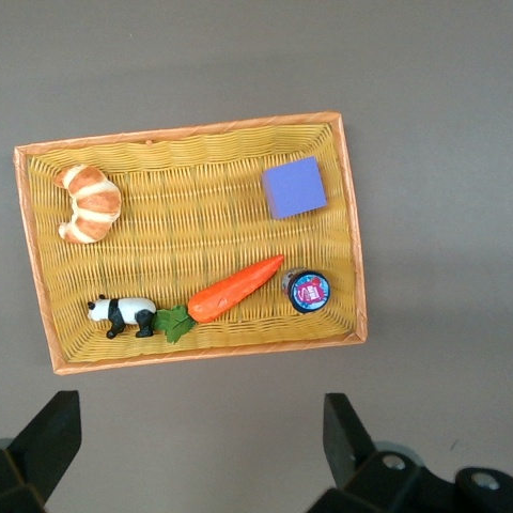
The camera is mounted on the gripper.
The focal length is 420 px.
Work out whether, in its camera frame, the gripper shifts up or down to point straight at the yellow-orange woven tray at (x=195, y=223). Up
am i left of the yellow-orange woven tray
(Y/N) N
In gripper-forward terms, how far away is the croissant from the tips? 13.9 inches
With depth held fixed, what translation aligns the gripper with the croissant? Left: 6.0 inches; up: 4.4 inches
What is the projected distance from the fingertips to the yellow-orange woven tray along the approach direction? 15.8 inches
